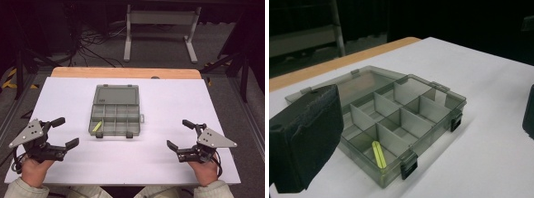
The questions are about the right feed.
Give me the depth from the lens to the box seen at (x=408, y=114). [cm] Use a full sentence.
The camera sees the box seen at (x=408, y=114) at a depth of 30.2 cm.
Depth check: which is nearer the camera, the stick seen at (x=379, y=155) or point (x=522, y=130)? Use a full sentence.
Measured from the camera, the closer of the stick seen at (x=379, y=155) and point (x=522, y=130) is the stick seen at (x=379, y=155).
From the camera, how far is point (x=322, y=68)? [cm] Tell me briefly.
Point (x=322, y=68) lies at roughly 53.9 cm from the camera.
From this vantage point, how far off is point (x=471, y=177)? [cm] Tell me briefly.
The camera sees point (x=471, y=177) at a depth of 25.0 cm.
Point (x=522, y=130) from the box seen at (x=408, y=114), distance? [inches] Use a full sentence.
The distance of point (x=522, y=130) from the box seen at (x=408, y=114) is about 8.0 in.
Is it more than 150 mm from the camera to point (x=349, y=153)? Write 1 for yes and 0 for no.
1
